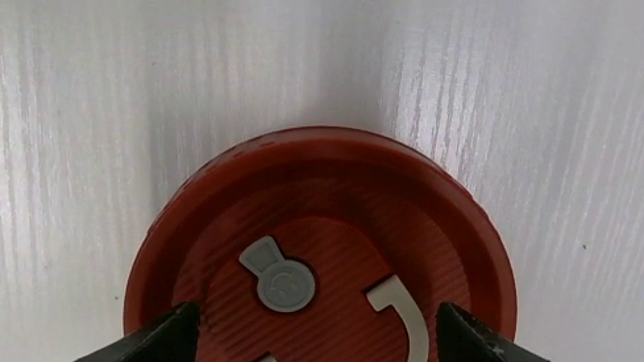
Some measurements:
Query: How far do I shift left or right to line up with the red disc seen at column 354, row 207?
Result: right: 1.2 centimeters
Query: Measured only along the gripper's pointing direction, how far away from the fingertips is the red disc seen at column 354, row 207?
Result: 2.1 centimeters
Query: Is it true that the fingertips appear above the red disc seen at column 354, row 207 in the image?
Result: no
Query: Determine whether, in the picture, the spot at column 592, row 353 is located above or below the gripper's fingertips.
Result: below
